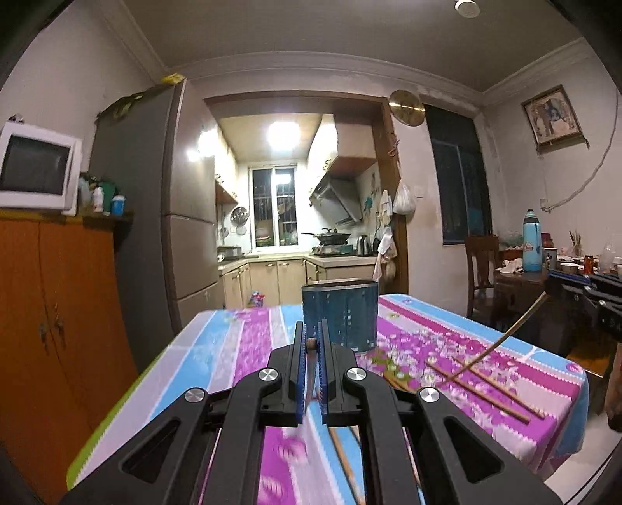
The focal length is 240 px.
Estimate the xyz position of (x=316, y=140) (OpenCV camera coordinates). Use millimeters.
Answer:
(78, -1519, 2640)

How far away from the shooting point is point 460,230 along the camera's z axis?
1.827 m

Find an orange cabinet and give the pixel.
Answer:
(50, 310)

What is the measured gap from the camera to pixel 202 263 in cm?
112.9

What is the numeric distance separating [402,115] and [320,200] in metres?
1.667

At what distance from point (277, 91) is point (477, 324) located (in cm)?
186.8

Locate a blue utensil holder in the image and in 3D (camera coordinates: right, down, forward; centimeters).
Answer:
(339, 316), at (5.4, 9.4, 42.3)

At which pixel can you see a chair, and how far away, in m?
(482, 268), 1.714 m

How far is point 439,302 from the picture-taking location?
1.740m

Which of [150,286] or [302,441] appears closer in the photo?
[302,441]

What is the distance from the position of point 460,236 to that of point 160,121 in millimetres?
2310

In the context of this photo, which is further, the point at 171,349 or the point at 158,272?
the point at 158,272

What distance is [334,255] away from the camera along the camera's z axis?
8.004 feet

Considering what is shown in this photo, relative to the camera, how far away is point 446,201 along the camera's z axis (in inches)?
69.27

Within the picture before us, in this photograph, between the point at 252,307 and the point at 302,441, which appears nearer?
the point at 302,441

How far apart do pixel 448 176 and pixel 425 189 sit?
38.6 centimetres

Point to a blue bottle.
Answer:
(532, 241)

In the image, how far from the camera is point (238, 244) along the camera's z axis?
3.578 meters

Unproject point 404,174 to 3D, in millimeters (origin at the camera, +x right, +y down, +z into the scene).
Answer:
(711, -680, 1612)

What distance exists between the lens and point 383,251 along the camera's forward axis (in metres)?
1.731

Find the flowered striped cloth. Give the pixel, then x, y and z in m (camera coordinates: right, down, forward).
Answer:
(241, 342), at (-0.160, 0.180, 0.522)

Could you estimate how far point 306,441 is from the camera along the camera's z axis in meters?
0.221

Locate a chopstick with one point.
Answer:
(312, 361)
